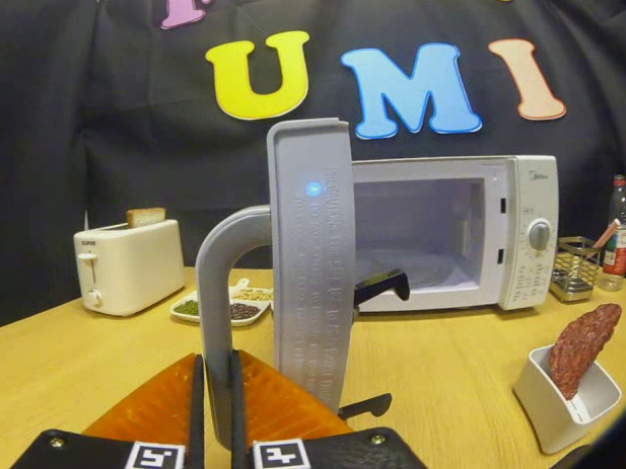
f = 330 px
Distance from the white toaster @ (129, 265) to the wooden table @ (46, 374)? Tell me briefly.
About 22.5 centimeters, straight-line.
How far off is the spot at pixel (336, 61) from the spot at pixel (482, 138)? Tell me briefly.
Close to 41.8 centimeters.
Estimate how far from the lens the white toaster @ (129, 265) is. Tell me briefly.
Depth: 42.7 centimeters.
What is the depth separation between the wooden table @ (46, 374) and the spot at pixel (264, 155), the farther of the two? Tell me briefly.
By about 52.8 centimeters.
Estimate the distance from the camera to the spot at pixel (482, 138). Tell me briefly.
69.0 centimeters, roughly.
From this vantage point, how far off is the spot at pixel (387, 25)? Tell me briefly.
The spot at pixel (387, 25) sits about 71.2 centimeters away.
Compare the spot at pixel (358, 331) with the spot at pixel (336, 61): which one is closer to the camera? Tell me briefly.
The closer one is the spot at pixel (358, 331).
